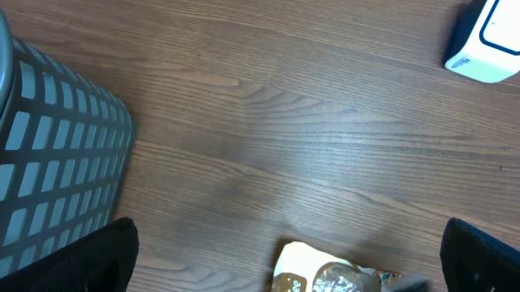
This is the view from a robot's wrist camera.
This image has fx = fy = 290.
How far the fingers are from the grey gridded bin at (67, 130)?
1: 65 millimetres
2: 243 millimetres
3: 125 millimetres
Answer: 2: 243 millimetres
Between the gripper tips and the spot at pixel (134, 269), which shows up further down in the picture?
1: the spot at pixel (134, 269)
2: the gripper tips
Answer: 1: the spot at pixel (134, 269)
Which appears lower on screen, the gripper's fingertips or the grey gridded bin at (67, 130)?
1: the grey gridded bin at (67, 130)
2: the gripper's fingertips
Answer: 2: the gripper's fingertips
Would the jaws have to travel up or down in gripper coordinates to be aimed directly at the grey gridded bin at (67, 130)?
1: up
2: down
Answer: 2: down
